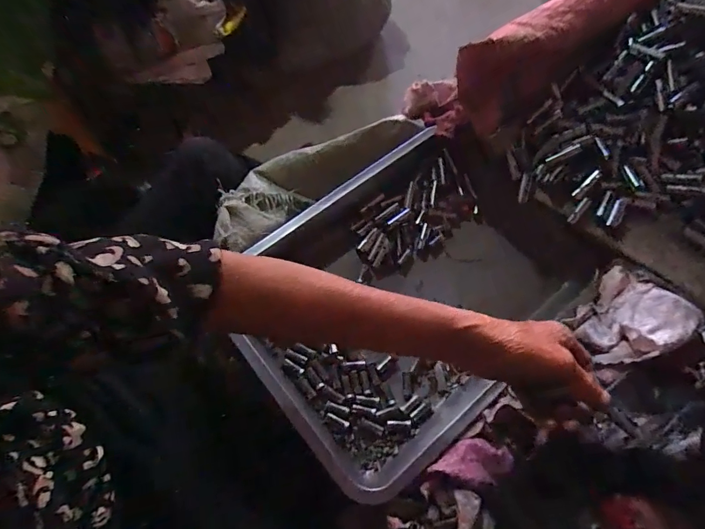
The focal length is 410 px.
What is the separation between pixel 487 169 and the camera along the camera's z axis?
51.4cm

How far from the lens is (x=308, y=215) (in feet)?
1.564

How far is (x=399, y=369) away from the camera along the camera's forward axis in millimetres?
457

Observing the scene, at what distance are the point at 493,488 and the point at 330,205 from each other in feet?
1.093

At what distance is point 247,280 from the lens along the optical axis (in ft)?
0.966

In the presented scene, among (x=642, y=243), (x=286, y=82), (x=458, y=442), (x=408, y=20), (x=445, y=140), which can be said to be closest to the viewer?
(x=458, y=442)

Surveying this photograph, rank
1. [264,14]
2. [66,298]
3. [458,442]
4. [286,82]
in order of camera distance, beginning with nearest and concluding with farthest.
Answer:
[66,298] → [458,442] → [264,14] → [286,82]

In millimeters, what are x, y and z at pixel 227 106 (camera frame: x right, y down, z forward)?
(-397, -503, 1321)

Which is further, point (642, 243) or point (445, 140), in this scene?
point (445, 140)

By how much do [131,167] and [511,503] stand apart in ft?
2.991

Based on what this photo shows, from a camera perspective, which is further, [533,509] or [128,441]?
[128,441]

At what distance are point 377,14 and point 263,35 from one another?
32.2cm

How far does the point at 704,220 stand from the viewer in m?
0.449

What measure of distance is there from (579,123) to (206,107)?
45.45 inches

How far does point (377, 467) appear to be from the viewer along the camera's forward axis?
413 mm

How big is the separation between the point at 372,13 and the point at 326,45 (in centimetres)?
16.1

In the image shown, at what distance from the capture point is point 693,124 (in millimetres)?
457

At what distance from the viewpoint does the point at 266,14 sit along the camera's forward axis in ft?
3.637

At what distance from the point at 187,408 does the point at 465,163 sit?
43.1 cm

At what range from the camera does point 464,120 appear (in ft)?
1.682

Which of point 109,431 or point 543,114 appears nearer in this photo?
point 109,431

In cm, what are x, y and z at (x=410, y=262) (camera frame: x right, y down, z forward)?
(7.1, -0.2, 50.7)

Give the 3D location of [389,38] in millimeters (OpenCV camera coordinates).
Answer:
(109, -658, 1205)
